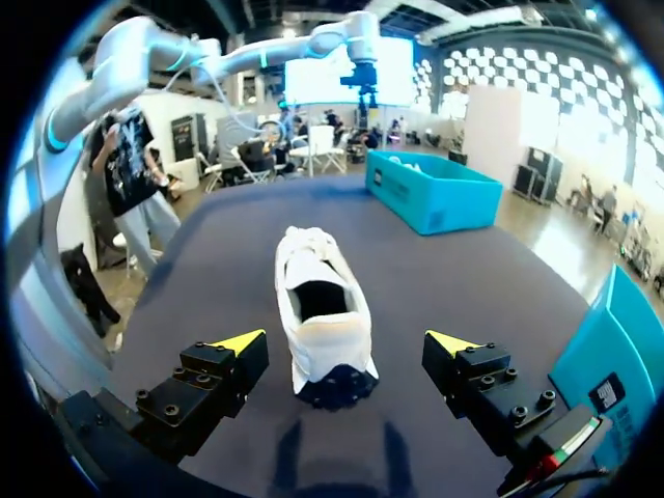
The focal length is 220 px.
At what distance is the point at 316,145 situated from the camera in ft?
8.770

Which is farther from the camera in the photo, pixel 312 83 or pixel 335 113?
pixel 335 113

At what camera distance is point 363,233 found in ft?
1.624

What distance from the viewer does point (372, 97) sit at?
0.536 meters

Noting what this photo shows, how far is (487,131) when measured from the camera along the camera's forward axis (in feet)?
13.070

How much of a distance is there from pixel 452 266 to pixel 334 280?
0.289 meters

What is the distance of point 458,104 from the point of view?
171.83 inches

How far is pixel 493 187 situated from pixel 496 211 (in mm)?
96

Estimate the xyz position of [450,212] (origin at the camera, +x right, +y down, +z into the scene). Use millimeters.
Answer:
(255, -105, 485)

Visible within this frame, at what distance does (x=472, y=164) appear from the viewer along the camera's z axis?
4.772m

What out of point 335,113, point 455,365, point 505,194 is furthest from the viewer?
point 335,113

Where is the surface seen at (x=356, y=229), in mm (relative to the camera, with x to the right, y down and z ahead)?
(23, -60, 513)

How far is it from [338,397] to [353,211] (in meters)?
0.493

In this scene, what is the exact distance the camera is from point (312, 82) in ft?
4.368

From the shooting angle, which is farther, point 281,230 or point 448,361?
point 281,230

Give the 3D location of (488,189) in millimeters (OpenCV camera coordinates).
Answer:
(383, -178, 482)

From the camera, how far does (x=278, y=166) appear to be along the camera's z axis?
346.5 centimetres

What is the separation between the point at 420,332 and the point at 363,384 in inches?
4.88

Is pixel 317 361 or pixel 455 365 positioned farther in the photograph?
pixel 317 361

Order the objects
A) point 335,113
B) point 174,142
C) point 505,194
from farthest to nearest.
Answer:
point 335,113 → point 505,194 → point 174,142

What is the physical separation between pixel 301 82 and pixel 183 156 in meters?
3.788

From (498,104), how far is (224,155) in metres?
5.901

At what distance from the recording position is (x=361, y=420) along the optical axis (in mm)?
179
